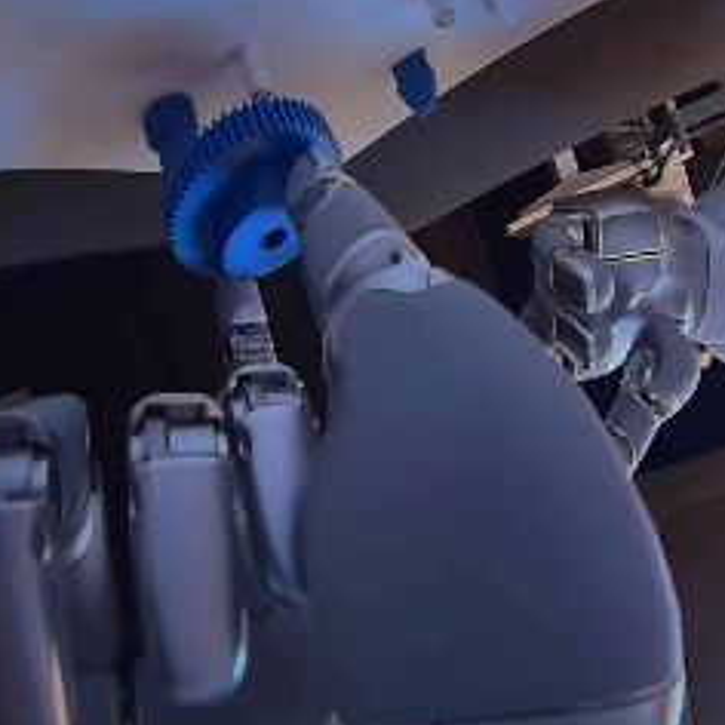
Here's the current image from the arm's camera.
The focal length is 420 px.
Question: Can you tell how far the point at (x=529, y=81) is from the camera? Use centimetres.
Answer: 27.6 cm

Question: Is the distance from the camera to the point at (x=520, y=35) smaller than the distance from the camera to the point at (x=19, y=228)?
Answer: nope

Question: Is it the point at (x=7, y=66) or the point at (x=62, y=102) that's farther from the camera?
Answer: the point at (x=62, y=102)

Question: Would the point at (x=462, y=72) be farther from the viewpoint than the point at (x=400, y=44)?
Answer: yep

